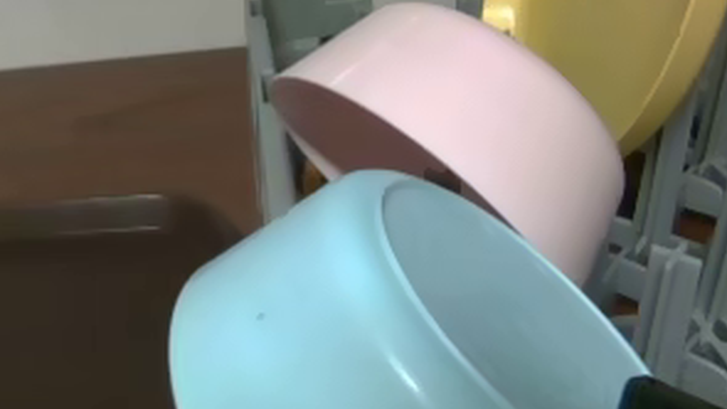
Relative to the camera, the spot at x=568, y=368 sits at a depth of 17 centimetres.
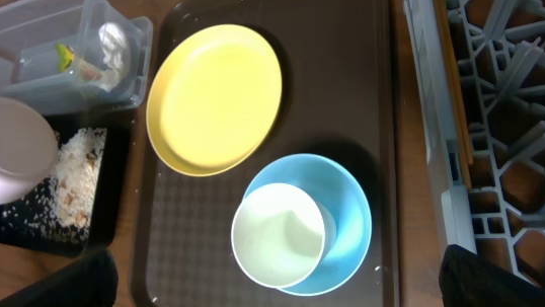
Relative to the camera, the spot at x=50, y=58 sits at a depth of 55 centimetres.
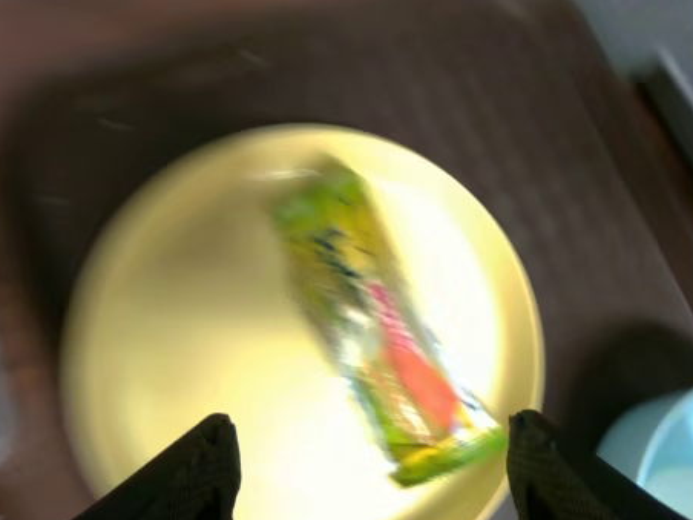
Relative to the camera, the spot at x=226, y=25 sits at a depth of 23 centimetres.
